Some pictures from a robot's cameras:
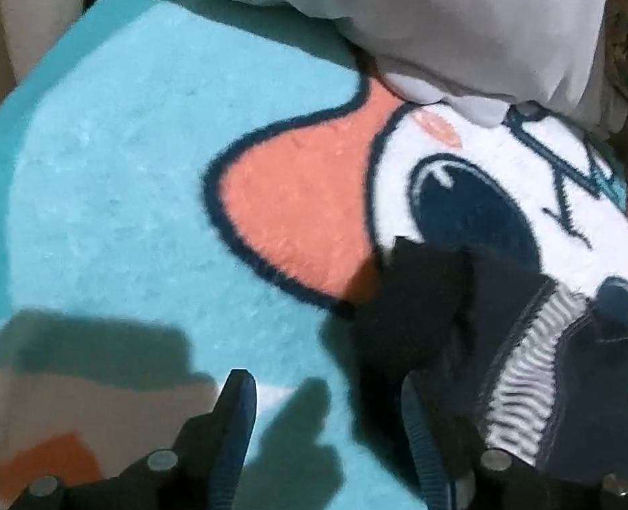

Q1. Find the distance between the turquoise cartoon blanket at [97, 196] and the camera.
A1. 165 millimeters

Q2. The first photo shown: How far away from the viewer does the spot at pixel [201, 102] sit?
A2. 198 millimeters

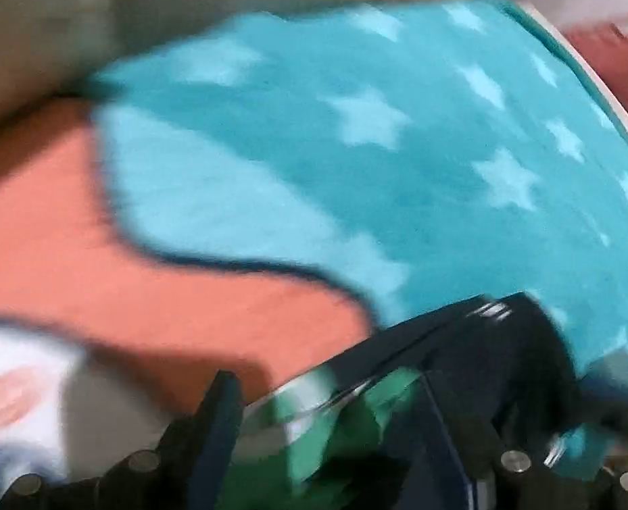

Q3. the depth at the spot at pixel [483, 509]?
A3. 63 millimeters

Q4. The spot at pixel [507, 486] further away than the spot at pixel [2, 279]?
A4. no

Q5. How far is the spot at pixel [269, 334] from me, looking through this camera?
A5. 188 millimeters

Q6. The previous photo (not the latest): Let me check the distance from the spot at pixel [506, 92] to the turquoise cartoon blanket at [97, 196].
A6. 260 millimeters

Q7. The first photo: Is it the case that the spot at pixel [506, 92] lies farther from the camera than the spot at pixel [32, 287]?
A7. yes

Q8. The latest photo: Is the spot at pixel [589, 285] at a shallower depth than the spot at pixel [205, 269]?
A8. no

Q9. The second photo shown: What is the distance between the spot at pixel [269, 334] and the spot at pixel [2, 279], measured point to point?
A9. 132 millimeters

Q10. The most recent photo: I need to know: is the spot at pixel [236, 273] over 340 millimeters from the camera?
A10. no

